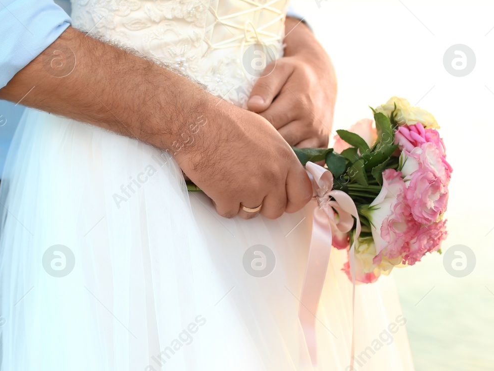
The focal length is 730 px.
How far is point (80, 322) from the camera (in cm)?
65.4
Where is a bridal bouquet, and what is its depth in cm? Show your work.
Position in the image: (389, 186)
Edges: (389, 100), (389, 273)
Size in the image = 273 − 100 = 173 px
Physical size ≈ 17.0 cm
Depth = focal length × physical size / size in the image = 730 × 17.0 / 173 = 71.7 cm
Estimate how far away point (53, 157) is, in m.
0.735
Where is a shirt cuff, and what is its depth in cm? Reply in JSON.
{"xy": [6, 45], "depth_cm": 64.9}
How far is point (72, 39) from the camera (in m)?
0.673
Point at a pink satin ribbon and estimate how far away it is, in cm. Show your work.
Position in the image: (321, 249)
Edges: (313, 364), (331, 174)
Size in the image = √((331 − 313)² + (364 − 174)²) = 191 px
Physical size ≈ 18.5 cm
Depth = focal length × physical size / size in the image = 730 × 18.5 / 191 = 70.7 cm
